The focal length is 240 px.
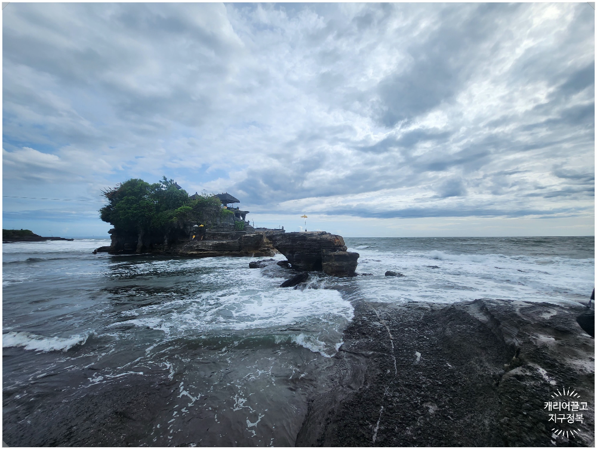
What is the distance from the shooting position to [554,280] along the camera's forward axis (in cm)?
1260

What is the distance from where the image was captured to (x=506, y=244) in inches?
1641

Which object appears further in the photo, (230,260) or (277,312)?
(230,260)

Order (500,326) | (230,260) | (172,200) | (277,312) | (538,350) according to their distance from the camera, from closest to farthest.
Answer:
(538,350), (500,326), (277,312), (230,260), (172,200)

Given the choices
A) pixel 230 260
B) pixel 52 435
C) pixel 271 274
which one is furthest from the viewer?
pixel 230 260

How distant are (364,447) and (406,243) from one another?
57769 millimetres

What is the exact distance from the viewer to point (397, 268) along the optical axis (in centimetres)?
1827

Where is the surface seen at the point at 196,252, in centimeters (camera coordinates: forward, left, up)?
(3244, 1401, -378)

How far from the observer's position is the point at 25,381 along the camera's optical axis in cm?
501

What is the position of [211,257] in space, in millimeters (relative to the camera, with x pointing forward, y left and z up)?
(30484, 11316, -4325)

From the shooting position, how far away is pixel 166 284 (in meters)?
14.2

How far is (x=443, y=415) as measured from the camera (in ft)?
12.3

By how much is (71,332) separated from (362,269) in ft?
54.7

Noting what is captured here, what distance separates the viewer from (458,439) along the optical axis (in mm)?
3387

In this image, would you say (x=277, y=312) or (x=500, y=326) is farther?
(x=277, y=312)

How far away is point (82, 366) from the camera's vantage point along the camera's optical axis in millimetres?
5523

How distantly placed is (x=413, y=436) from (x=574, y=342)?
422cm

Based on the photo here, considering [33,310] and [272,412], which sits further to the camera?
[33,310]

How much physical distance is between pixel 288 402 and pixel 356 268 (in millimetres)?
13895

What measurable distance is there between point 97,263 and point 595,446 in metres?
32.0

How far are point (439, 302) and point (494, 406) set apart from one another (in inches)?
216

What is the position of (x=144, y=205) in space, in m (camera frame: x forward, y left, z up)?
(35.28, 23.02, 2.86)

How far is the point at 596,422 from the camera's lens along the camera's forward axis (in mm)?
3238
